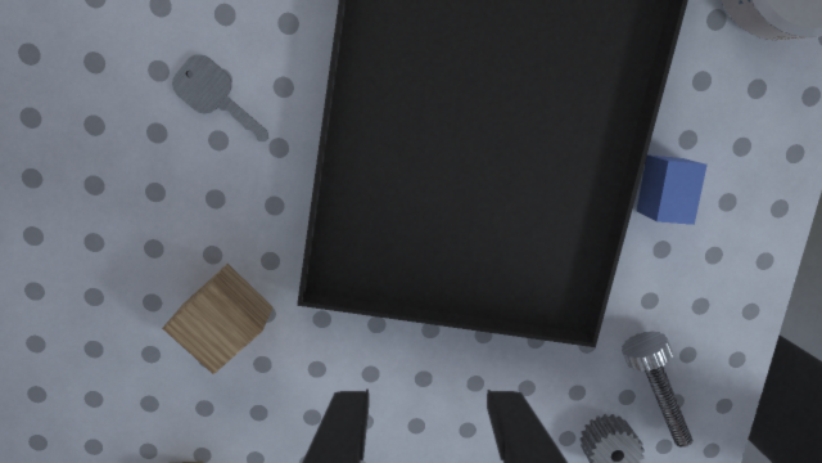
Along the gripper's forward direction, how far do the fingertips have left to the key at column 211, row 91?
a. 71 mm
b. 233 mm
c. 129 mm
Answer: b.
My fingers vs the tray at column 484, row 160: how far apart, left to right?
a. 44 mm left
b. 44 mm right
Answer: b.
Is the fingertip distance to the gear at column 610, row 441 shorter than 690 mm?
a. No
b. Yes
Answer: b.
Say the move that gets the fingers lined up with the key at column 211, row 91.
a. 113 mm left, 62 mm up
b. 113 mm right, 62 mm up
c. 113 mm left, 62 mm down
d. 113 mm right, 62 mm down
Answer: a.
